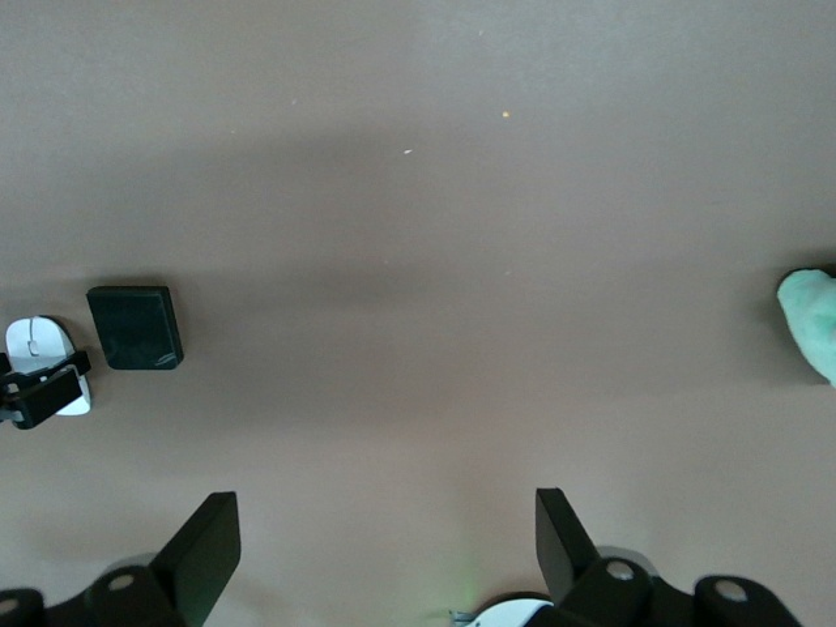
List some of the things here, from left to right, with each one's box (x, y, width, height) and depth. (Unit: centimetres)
1. white round object: [7, 316, 84, 99], 49.4 cm
2. black rectangular box: [86, 286, 98, 84], 47.2 cm

